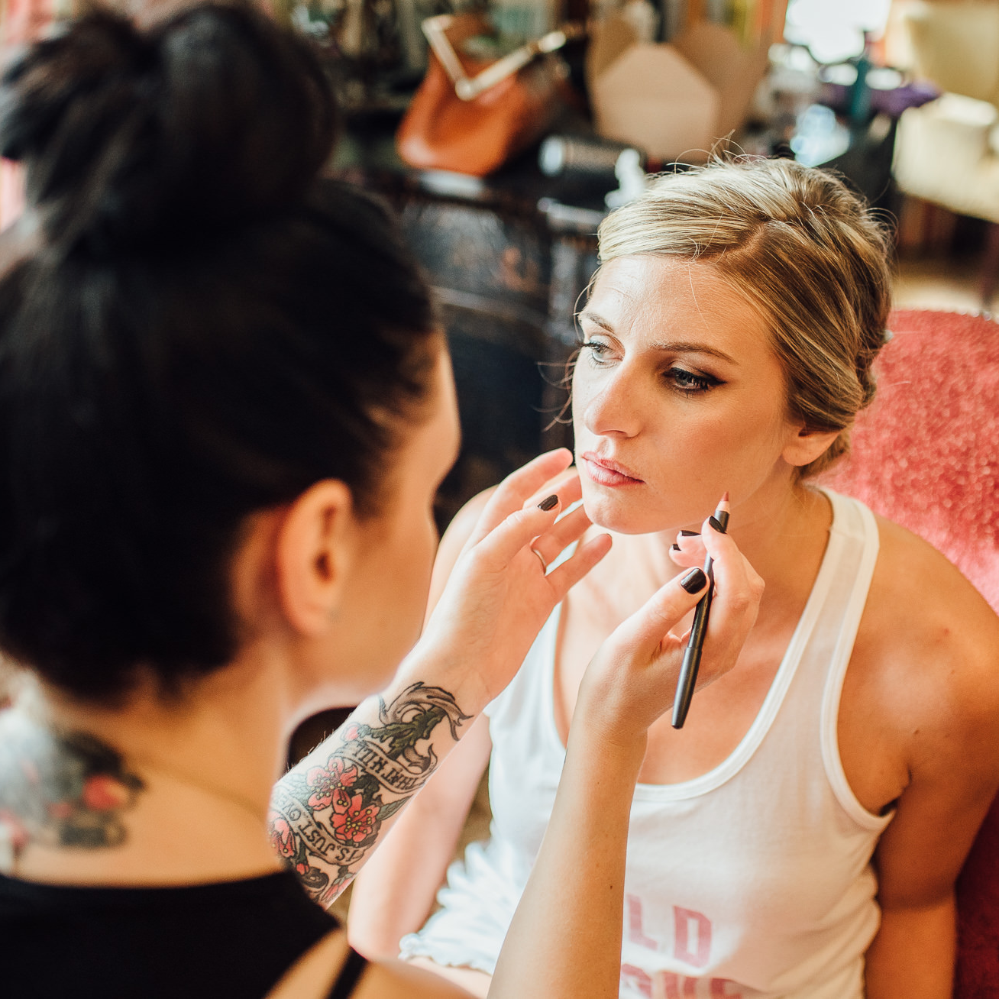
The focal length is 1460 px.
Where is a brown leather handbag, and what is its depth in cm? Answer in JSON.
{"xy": [481, 99], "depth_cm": 196.0}
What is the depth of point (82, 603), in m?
0.888
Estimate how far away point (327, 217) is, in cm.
90.3
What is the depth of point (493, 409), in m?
2.082
